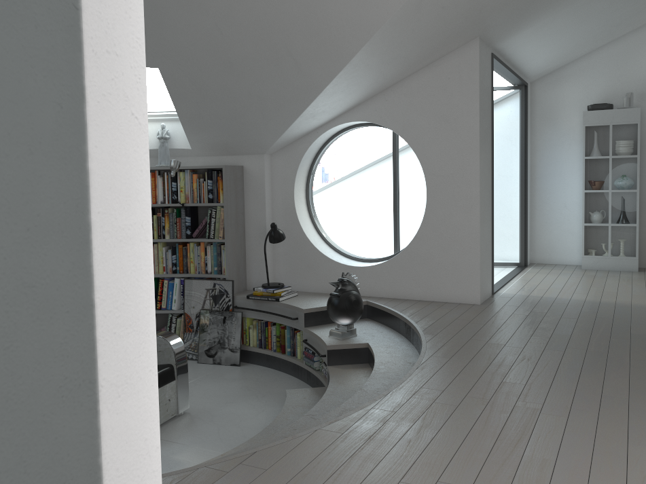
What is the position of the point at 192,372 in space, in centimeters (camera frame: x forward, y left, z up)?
(604, 129, -129)

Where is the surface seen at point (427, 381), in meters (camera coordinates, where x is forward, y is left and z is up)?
(3.50, -0.61, -0.81)

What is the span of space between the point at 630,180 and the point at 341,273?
24967 mm

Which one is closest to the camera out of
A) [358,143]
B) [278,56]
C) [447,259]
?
[278,56]

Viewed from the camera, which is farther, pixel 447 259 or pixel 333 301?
pixel 447 259

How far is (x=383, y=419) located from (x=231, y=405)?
8.03 ft

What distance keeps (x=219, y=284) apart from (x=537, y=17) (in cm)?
407

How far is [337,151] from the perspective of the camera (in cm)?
3763

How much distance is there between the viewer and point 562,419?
2.92 meters

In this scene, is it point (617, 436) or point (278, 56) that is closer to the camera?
point (617, 436)

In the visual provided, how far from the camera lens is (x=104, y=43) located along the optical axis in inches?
45.1

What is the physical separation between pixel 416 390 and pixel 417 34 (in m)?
2.84

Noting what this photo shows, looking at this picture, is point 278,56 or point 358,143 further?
point 358,143

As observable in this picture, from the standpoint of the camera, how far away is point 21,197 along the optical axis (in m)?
1.00

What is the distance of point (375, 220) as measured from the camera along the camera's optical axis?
26.4 m

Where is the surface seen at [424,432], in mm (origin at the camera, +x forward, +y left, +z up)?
(2803, -467, -880)

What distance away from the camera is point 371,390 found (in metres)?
3.88

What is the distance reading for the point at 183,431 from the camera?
4612mm

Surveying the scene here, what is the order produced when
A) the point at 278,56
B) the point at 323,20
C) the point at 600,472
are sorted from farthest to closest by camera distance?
1. the point at 278,56
2. the point at 323,20
3. the point at 600,472

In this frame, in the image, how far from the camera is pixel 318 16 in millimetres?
4386

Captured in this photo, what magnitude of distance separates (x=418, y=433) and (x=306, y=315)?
2869 mm

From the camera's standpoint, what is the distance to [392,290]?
19.7 feet

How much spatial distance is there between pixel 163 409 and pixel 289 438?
2221mm
